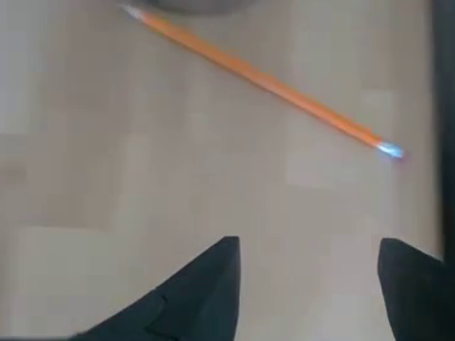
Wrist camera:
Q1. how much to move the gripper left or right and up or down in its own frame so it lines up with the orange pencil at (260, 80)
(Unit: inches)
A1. 0.7 left and 1.4 up

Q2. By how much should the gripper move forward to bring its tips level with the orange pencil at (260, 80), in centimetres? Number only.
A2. 15.8

